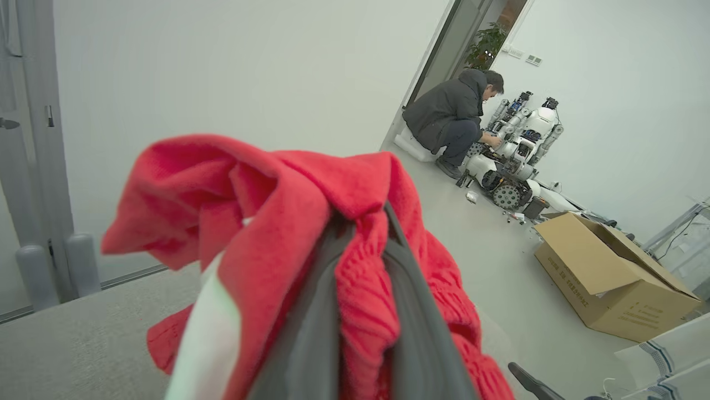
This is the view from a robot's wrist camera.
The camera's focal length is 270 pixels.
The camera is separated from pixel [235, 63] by 53.6 centimeters.
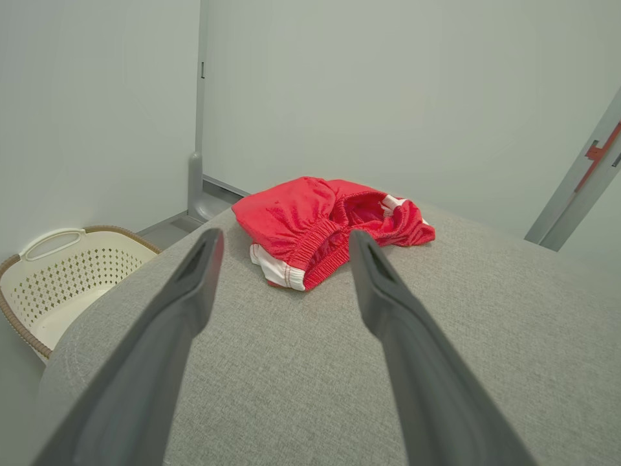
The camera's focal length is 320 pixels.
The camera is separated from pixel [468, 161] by 75.3 centimeters.
